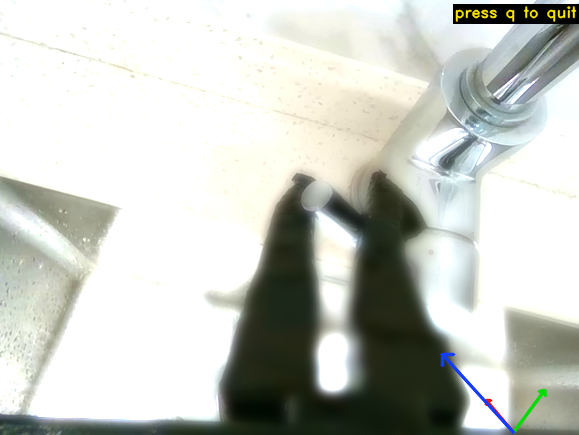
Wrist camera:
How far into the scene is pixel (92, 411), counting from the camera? 14.6 inches
